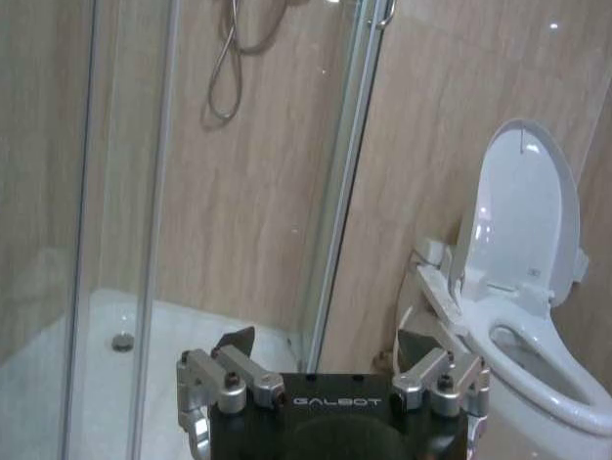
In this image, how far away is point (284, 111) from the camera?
1.251 metres

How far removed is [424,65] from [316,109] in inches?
18.23

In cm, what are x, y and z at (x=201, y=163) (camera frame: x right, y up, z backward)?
(-40.4, 19.3, -124.7)

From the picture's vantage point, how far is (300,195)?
1.298 meters

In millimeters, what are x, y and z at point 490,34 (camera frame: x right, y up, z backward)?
(752, 597, -1288)

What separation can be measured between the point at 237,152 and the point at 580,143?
148.9cm

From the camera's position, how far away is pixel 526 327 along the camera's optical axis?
1068 millimetres

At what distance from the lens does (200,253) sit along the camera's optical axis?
1295mm

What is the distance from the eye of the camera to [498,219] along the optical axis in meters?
1.099

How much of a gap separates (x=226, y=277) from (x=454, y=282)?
34.16 inches

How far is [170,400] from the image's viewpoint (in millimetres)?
973

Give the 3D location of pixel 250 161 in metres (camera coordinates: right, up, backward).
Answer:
(-0.217, 0.202, -1.265)

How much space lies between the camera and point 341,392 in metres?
0.146

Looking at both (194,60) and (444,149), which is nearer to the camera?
(194,60)

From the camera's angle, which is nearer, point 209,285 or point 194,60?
point 194,60

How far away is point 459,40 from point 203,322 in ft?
4.413

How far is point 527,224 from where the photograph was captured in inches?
44.07

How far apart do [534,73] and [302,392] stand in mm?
1622

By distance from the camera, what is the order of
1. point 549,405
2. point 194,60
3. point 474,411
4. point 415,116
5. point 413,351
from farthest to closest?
point 415,116, point 194,60, point 549,405, point 413,351, point 474,411

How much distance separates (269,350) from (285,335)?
8.8 cm

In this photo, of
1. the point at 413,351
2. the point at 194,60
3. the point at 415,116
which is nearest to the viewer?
the point at 413,351

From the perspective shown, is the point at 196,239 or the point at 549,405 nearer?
the point at 549,405

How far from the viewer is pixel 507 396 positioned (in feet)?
2.745
